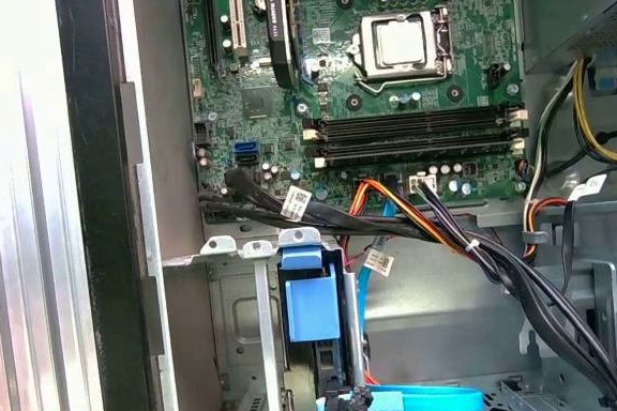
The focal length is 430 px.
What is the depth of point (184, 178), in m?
0.286
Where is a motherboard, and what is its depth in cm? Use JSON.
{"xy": [326, 90], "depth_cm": 31.3}
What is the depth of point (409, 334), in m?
0.341
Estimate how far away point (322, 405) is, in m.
0.179
